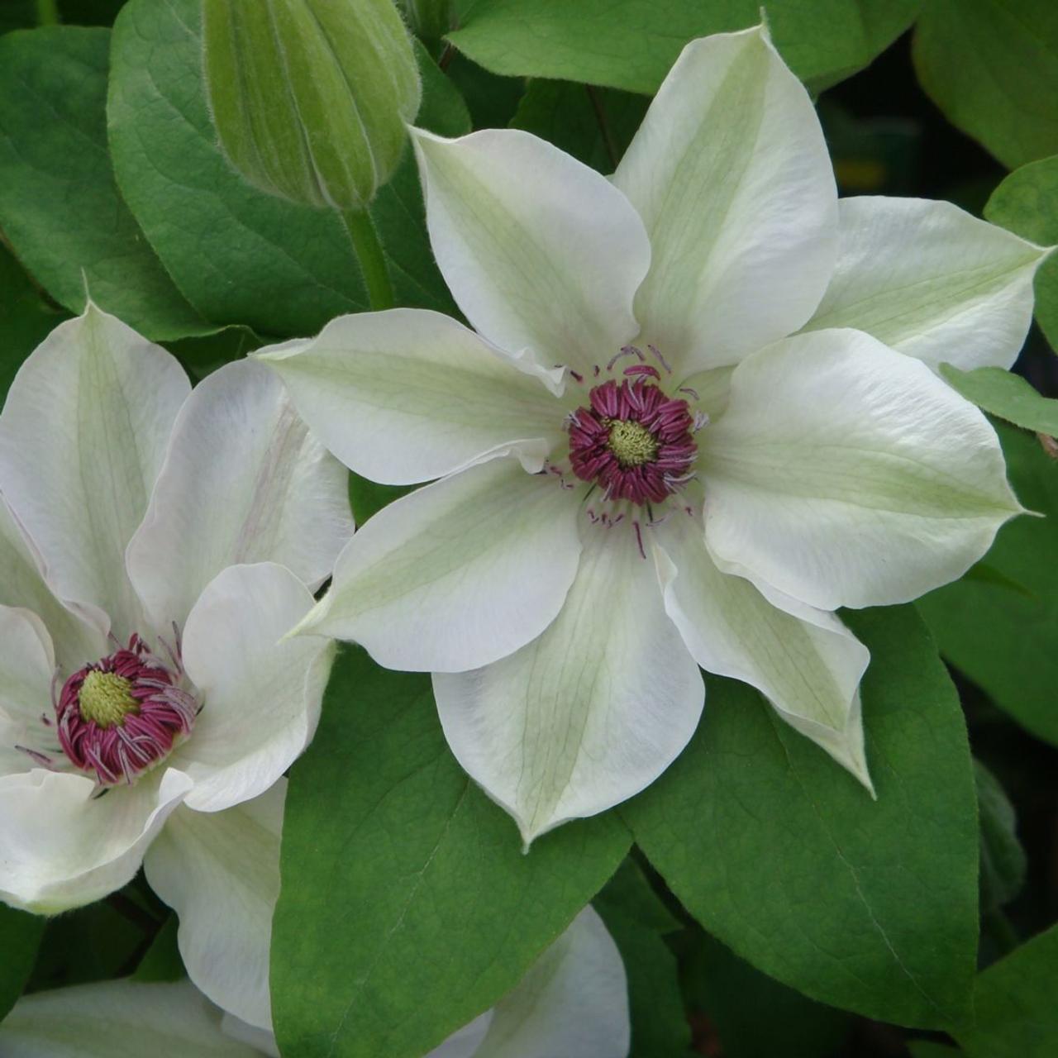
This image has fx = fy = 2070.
distance camera the green stem at pixel (x=369, y=257) ~37.0 cm
does the camera sit more than 80 cm from the second white clematis flower at pixel (x=658, y=435) no
How far does the purple stamen ring at pixel (x=124, y=713) sit from the second white clematis flower at pixel (x=658, y=435)? ~11.3 cm
Give me the range from the camera to the green leaf at pixel (x=833, y=839). ~35.9 cm
what is distance of the point at (x=560, y=321) to the camera ~36.9 cm
Tell me the distance between the camera and the purple stamen ring at pixel (x=124, y=713). ~38.9 cm
